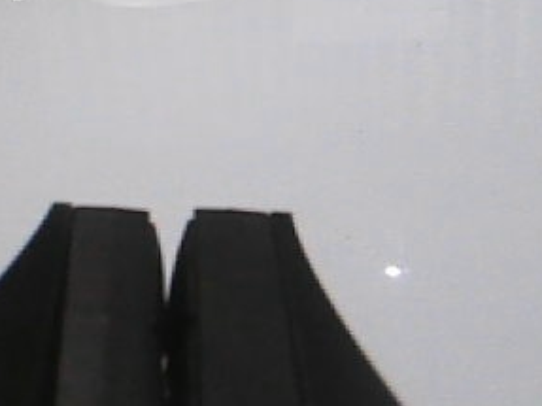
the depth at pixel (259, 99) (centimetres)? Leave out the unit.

61

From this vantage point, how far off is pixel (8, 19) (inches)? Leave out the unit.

31

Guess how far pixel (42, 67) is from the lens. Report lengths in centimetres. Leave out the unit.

68

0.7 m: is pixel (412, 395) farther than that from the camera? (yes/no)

No

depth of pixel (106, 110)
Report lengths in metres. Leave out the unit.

0.61

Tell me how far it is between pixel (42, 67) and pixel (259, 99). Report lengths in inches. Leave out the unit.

7

